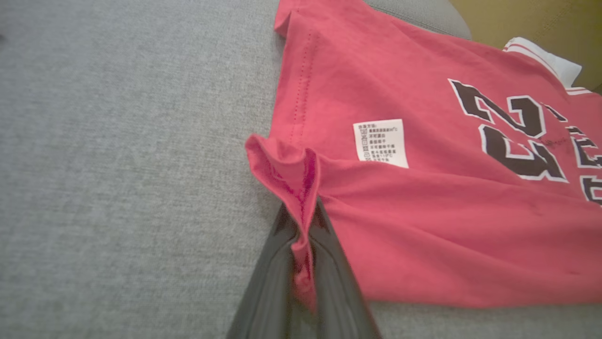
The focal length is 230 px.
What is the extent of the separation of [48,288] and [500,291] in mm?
171

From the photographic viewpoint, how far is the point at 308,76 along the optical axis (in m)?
0.131

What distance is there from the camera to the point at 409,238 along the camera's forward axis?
9.7cm

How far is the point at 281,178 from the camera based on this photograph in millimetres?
91

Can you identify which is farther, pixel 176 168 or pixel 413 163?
pixel 413 163

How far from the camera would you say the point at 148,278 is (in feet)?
0.246

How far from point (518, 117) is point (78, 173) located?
0.284 metres

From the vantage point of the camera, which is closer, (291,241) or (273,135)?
(291,241)

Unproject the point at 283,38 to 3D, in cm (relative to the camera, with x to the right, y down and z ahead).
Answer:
(-1.3, -10.2, 16.4)

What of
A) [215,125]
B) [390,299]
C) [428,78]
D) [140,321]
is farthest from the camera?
[428,78]

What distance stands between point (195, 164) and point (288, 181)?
0.133 ft

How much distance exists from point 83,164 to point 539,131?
29.2 cm

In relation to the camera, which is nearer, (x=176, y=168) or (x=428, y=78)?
(x=176, y=168)

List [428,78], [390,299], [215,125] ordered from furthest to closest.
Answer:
[428,78]
[215,125]
[390,299]

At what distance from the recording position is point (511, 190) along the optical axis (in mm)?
122

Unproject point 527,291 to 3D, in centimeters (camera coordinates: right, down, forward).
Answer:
(10.4, 5.1, 9.9)

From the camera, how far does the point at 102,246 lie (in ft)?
0.248

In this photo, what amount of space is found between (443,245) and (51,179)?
6.17 inches

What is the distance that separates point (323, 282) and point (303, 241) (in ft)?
0.051

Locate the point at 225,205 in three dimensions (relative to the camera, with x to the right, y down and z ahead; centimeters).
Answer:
(-3.0, 1.0, 9.2)

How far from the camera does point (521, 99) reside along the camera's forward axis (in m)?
0.186

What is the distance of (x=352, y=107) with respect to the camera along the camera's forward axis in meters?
0.127

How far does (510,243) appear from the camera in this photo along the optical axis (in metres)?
0.110
